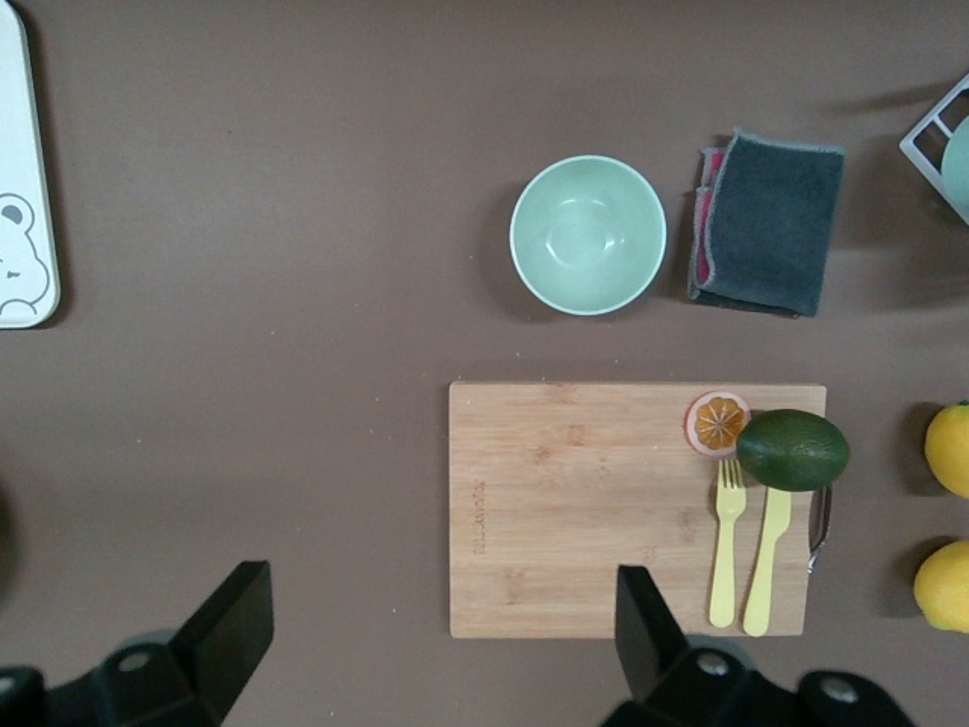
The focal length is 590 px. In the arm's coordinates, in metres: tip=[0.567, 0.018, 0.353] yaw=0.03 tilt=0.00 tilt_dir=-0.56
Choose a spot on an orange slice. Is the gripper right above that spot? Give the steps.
Orange slice: pixel (718, 415)
Spot straight below the gripper: (471, 389)
Offset right in the picture ≈ 0.213 m
Offset up in the picture ≈ -0.026 m
Picture right, in the arm's axes = (cos(yaw), sin(yaw)) = (cos(0.03), sin(0.03)) = (1.000, 0.030)
Picture up, in the arm's axes = (-sin(yaw), cos(yaw)) = (-0.030, 1.000)
Move = offset right × picture right + offset up × picture up = 0.213 × (1.000, 0.030) + (-0.026) × (-0.030, 1.000) = (0.214, -0.020) m
Goal = tip + move = (0.567, 0.018) + (0.214, -0.020) = (0.781, -0.002) m
Length of the move = √(0.214² + (-0.020)²) = 0.215 m
Lined up (within 0.02 m)? 0.215 ≥ 0.02, so no
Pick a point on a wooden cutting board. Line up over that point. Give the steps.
Wooden cutting board: pixel (580, 480)
Spot straight below the gripper: (471, 389)
Offset right in the picture ≈ 0.096 m
Offset up in the picture ≈ -0.084 m
Picture right, in the arm's axes = (cos(yaw), sin(yaw)) = (cos(0.03), sin(0.03)) = (1.000, 0.030)
Picture up, in the arm's axes = (-sin(yaw), cos(yaw)) = (-0.030, 1.000)
Move = offset right × picture right + offset up × picture up = 0.096 × (1.000, 0.030) + (-0.084) × (-0.030, 1.000) = (0.099, -0.081) m
Goal = tip + move = (0.567, 0.018) + (0.099, -0.081) = (0.666, -0.063) m
Length of the move = √(0.099² + (-0.081)²) = 0.128 m
Lined up before moving (within 0.02 m)? 0.128 ≥ 0.02, so no
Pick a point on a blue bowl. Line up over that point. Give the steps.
Blue bowl: pixel (586, 220)
Spot straight below the gripper: (471, 389)
Offset right in the picture ≈ 0.098 m
Offset up in the picture ≈ 0.140 m
Picture right, in the arm's axes = (cos(yaw), sin(yaw)) = (cos(0.03), sin(0.03)) = (1.000, 0.030)
Picture up, in the arm's axes = (-sin(yaw), cos(yaw)) = (-0.030, 1.000)
Move = offset right × picture right + offset up × picture up = 0.098 × (1.000, 0.030) + 0.140 × (-0.030, 1.000) = (0.094, 0.143) m
Goal = tip + move = (0.567, 0.018) + (0.094, 0.143) = (0.661, 0.161) m
Length of the move = √(0.094² + 0.143²) = 0.171 m
Lined up before moving (within 0.02 m)? 0.171 ≥ 0.02, so no
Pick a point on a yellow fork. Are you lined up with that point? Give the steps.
Yellow fork: pixel (732, 492)
Spot straight below the gripper: (471, 389)
Offset right in the picture ≈ 0.226 m
Offset up in the picture ≈ -0.095 m
Picture right, in the arm's axes = (cos(yaw), sin(yaw)) = (cos(0.03), sin(0.03)) = (1.000, 0.030)
Picture up, in the arm's axes = (-sin(yaw), cos(yaw)) = (-0.030, 1.000)
Move = offset right × picture right + offset up × picture up = 0.226 × (1.000, 0.030) + (-0.095) × (-0.030, 1.000) = (0.229, -0.088) m
Goal = tip + move = (0.567, 0.018) + (0.229, -0.088) = (0.796, -0.070) m
Length of the move = √(0.229² + (-0.088)²) = 0.245 m
Lined up (within 0.02 m)? 0.245 ≥ 0.02, so no
